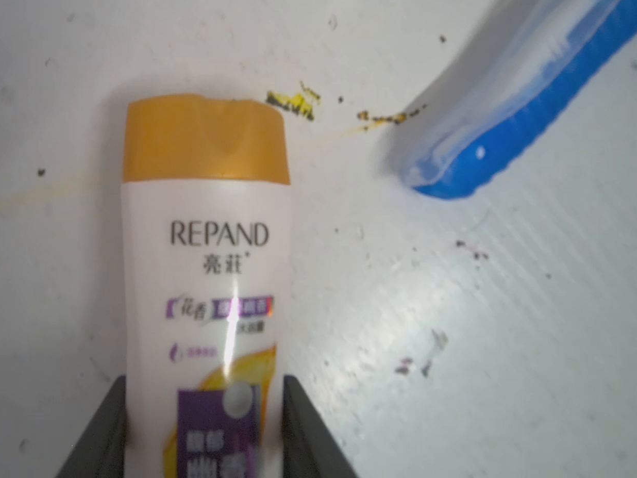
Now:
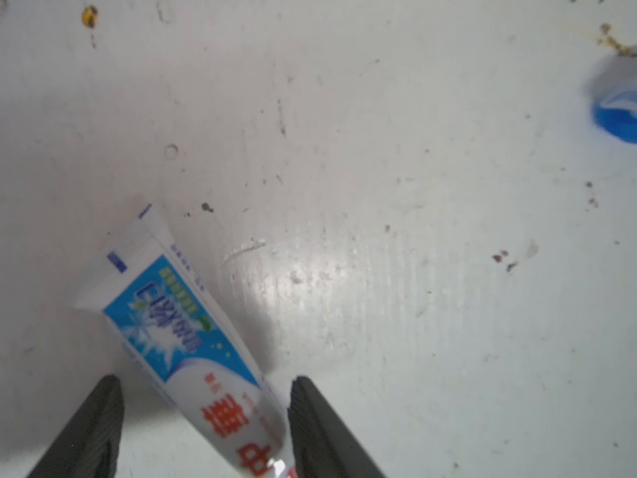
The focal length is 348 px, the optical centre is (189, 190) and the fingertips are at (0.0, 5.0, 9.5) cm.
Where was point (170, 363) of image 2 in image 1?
out of view
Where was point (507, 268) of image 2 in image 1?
[423, 373]
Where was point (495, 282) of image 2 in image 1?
[416, 395]
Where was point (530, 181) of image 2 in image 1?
[384, 280]
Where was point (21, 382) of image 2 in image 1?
out of view
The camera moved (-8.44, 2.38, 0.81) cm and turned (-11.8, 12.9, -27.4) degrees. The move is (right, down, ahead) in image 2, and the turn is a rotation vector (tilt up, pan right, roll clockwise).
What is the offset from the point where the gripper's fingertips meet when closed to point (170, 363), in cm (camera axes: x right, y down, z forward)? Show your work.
Match in image 1: out of view, so can't triangulate
Estimated depth ≈ 8.7 cm
Right of the camera ≈ -0.5 cm
Down from the camera ≈ 4.1 cm
Offset = (right, down, depth) - fingertips = (-0.5, 4.1, 8.7) - (0.0, 5.0, 9.5) = (-0.5, -0.9, -0.8) cm
Would the fingertips close on that exact spot? maybe
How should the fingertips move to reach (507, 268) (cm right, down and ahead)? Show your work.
Match in image 1: (423, 373)
Lens distortion: small
With the camera's turn undone = (423, 373) rotated by (11.8, -12.9, 27.4) degrees = (237, 334)
Disparity in x = 237 - 507 = -270 px
Pixels from centre = 237 - 189 = 48 px
Depth = (focal length · move right - pixels from centre · move ahead) / disparity = (348 · (-8.44) - 48 · 0.81) / (-270) = (-2937.12 - 38.88) / (-270) = -2976 / (-270) = 11.0 cm
Right of the camera ≈ 10.1 cm
Down from the camera ≈ 2.2 cm
Offset = (right, down, depth) - fingertips = (10.1, 2.2, 11.0) - (0.0, 5.0, 9.5) = (10.1, -2.8, 1.5) cm
Would the fingertips close on that exact spot? no
